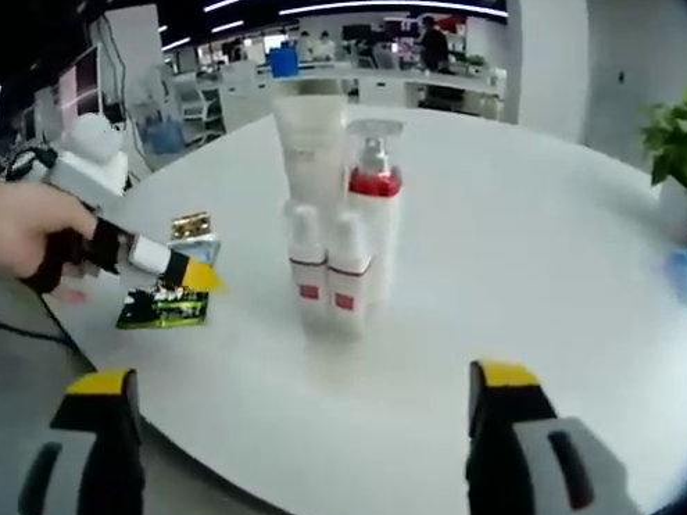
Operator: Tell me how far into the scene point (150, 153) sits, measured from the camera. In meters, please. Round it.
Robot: 2.92m
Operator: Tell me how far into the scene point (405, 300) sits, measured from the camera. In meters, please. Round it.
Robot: 0.28m
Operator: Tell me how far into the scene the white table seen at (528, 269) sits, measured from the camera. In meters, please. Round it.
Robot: 0.31m
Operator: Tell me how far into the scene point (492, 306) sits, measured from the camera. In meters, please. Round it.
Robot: 0.27m
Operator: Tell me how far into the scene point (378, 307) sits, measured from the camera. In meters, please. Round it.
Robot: 0.28m
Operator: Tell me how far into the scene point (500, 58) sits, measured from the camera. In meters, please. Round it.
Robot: 3.99m
